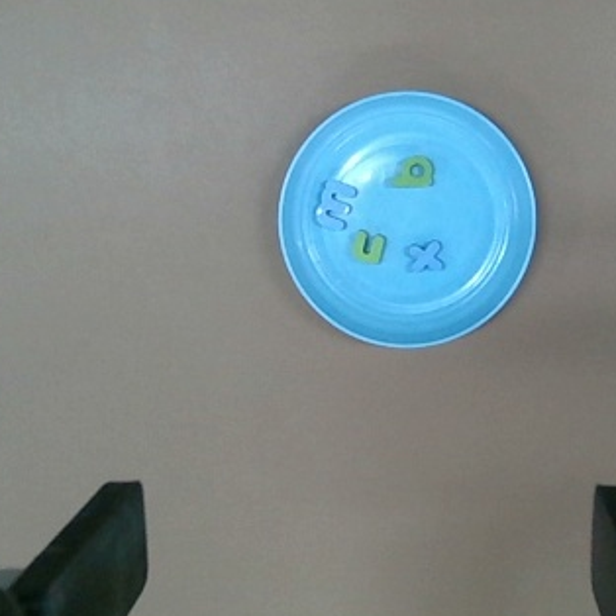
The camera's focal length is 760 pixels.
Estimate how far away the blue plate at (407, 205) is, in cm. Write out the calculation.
Physical size ≈ 19.8 cm
Opposite edges: (279, 219), (534, 219)
Apparent size = 534 - 279 = 255 px
Depth = focal length · physical size / apparent size = 760 · 19.8 / 255 = 59.0 cm
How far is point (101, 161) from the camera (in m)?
0.605
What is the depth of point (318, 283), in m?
0.604
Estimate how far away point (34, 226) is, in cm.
60.9
